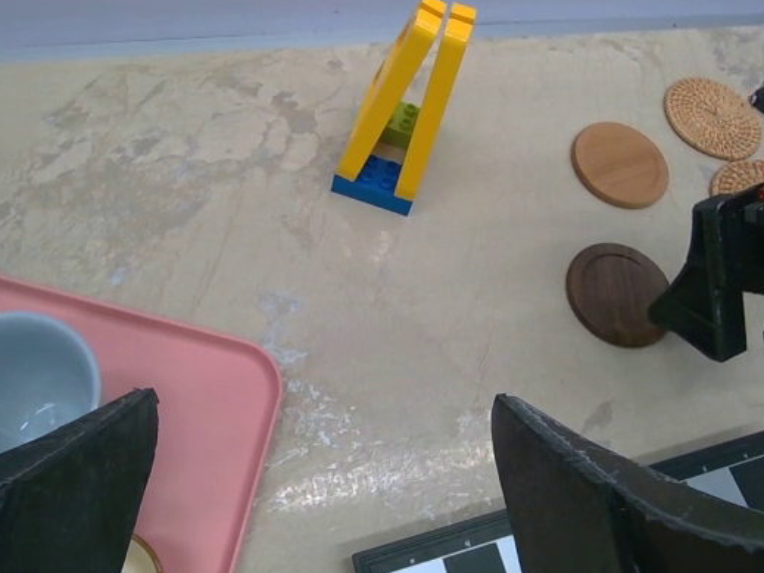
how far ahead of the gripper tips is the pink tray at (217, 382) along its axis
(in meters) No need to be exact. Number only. 0.14
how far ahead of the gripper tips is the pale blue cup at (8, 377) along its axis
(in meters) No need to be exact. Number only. 0.10
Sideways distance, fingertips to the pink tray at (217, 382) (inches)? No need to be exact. left by 3
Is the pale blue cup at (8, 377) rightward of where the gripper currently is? no
